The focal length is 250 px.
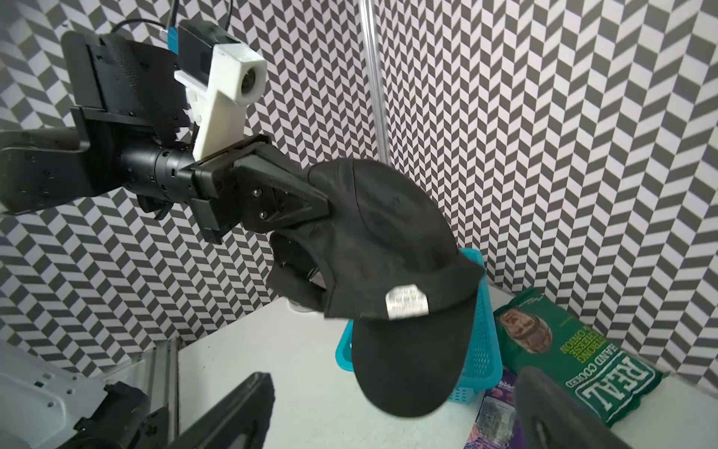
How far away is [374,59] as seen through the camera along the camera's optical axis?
2.381 feet

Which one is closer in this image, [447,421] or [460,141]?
[447,421]

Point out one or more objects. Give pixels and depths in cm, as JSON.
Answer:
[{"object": "black baseball cap", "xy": [388, 240], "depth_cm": 18.9}]

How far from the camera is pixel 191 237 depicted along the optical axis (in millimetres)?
603

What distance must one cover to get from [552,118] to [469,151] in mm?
180

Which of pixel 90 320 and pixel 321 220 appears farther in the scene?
pixel 90 320

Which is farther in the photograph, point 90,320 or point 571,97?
point 90,320

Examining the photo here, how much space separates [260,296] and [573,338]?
76.8cm

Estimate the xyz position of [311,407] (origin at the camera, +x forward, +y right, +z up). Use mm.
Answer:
(459, -114, -298)

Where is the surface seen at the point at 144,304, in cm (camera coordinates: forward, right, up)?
(58.8, -53.9, -15.6)

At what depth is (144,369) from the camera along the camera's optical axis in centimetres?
57.4

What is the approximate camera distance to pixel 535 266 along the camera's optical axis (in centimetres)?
56.2

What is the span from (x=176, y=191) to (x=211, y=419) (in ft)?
0.651

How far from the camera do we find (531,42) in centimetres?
42.4

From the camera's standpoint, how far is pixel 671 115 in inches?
12.98

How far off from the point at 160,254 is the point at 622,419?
91.5 cm

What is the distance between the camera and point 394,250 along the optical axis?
0.189m

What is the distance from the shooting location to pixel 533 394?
73 millimetres
